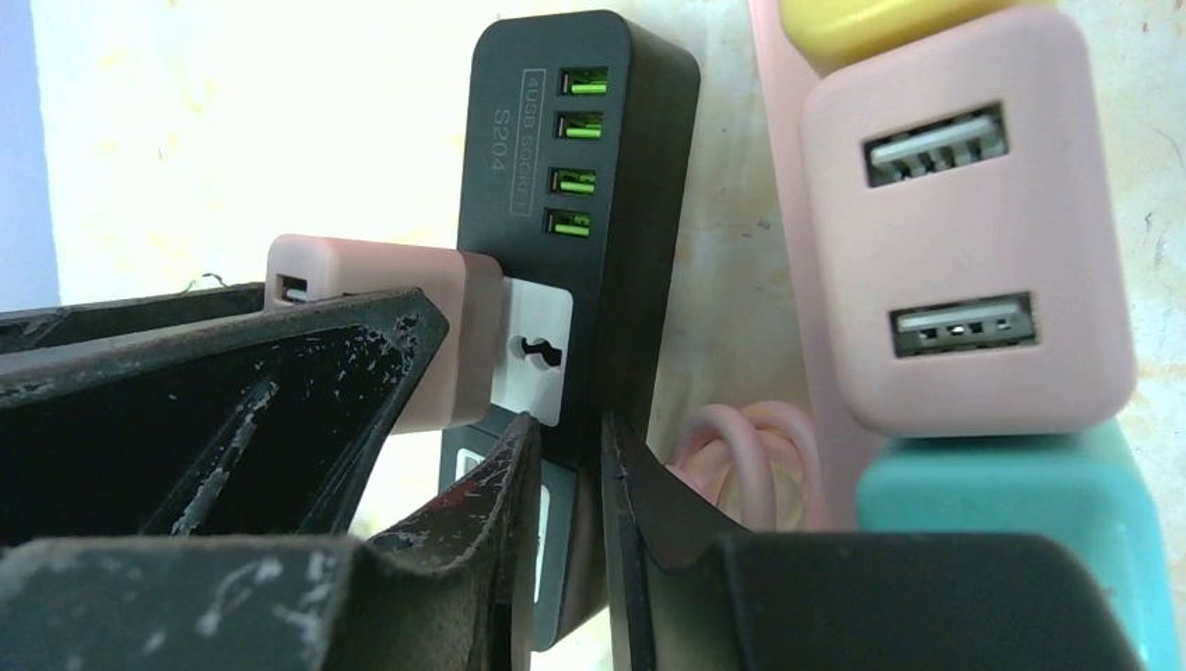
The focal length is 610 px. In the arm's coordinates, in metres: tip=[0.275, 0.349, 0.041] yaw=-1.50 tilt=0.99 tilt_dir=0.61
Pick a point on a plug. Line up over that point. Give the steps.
Plug: at (974, 283)
Spot straight below the gripper: (577, 422)
Error right in the image ≈ 0.086 m
Error up in the image ≈ 0.032 m
Image right, in the arm's axes = (cos(yaw), sin(yaw)) = (cos(-1.50), sin(-1.50)) = (0.071, -0.997)
Image up, in the arm's axes = (-sin(yaw), cos(yaw)) = (0.997, 0.071)
Move = error right · image right + error up · image up = 0.086 · (0.071, -0.997) + 0.032 · (0.997, 0.071) = (0.038, -0.083) m
Goal = tip + move = (0.275, 0.349) + (0.038, -0.083) = (0.313, 0.266) m
Distance to move = √(0.038² + (-0.083)²) = 0.091 m
Lined up to begin with (within 0.02 m)? 0.091 ≥ 0.02, so no
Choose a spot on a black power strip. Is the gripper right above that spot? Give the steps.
Black power strip: at (582, 84)
Spot straight below the gripper: (577, 422)
Error right in the image ≈ 0.008 m
Error up in the image ≈ 0.078 m
Image right, in the arm's axes = (cos(yaw), sin(yaw)) = (cos(-1.50), sin(-1.50)) = (0.071, -0.997)
Image up, in the arm's axes = (-sin(yaw), cos(yaw)) = (0.997, 0.071)
Move = error right · image right + error up · image up = 0.008 · (0.071, -0.997) + 0.078 · (0.997, 0.071) = (0.078, -0.002) m
Goal = tip + move = (0.275, 0.349) + (0.078, -0.002) = (0.353, 0.347) m
Distance to move = √(0.078² + (-0.002)²) = 0.078 m
Lined up (within 0.02 m)? 0.078 ≥ 0.02, so no
